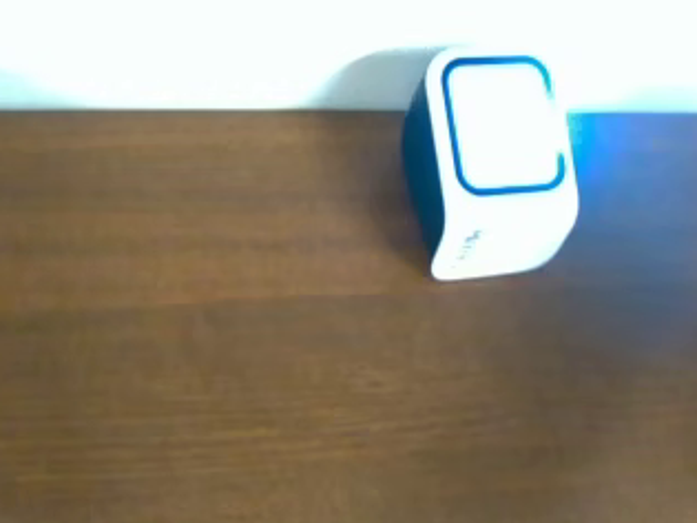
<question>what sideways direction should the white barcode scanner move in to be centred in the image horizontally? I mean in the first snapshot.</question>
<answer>left</answer>
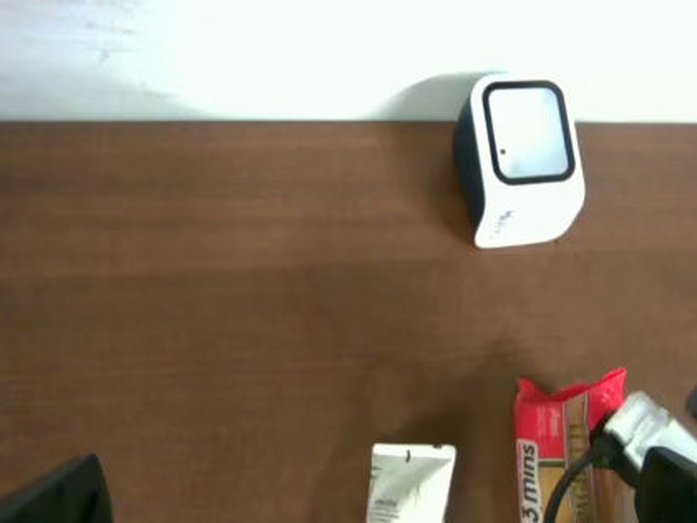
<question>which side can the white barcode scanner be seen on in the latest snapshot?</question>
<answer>right</answer>
